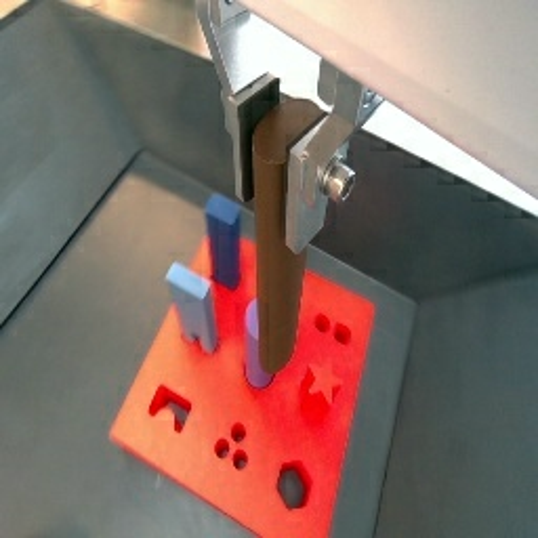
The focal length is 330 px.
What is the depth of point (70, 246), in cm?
48.1
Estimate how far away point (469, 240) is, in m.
0.40
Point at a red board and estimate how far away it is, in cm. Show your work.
Pixel: (234, 446)
Opposite edges: (156, 339), (348, 435)
Size in the image = sqrt((348 - 156)^2 + (435 - 339)^2) = 215 px
Actual size ≈ 22.7 cm
Distance = focal length * actual size / size in the image = 330 * 22.7 / 215 = 34.8 cm
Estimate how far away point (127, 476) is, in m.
0.36
